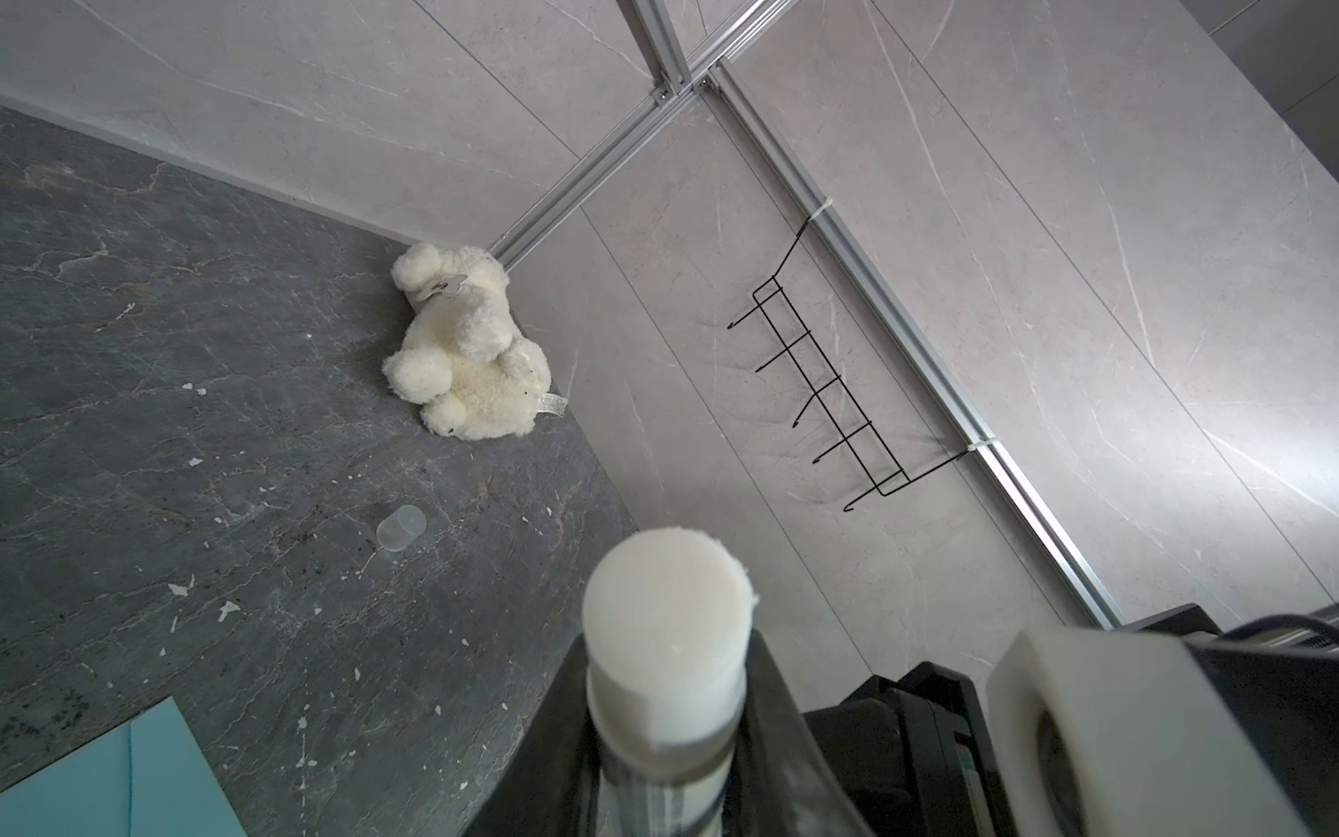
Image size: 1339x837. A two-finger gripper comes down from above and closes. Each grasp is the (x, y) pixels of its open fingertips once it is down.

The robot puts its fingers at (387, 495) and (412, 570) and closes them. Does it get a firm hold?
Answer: Yes

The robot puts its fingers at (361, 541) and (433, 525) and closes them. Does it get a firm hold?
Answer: Yes

